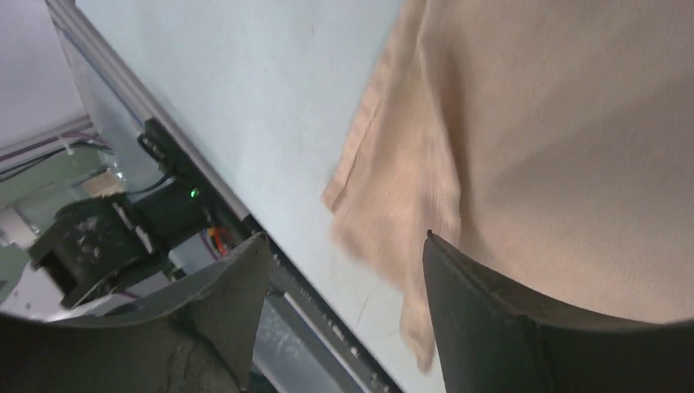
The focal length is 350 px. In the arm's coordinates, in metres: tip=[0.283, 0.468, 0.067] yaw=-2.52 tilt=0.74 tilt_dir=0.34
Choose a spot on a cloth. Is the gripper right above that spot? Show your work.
Cloth: at (519, 145)
Spot straight below the gripper: (408, 184)
Gap right in the picture ≈ 0.043 m
Gap up in the picture ≈ 0.042 m
Picture right, in the arm's axes = (cos(yaw), sin(yaw)) = (cos(-2.52), sin(-2.52)) = (-0.813, -0.582)
Picture up, in the arm's axes = (-sin(yaw), cos(yaw)) = (0.582, -0.813)
Move = gap right × picture right + gap up × picture up = 0.043 × (-0.813, -0.582) + 0.042 × (0.582, -0.813) = (-0.011, -0.059) m
New position = tip + move = (0.283, 0.468) + (-0.011, -0.059) = (0.272, 0.409) m
Length of the move = √((-0.011)² + (-0.059)²) = 0.060 m
Lined up (within 0.02 m)? 0.060 ≥ 0.02, so no
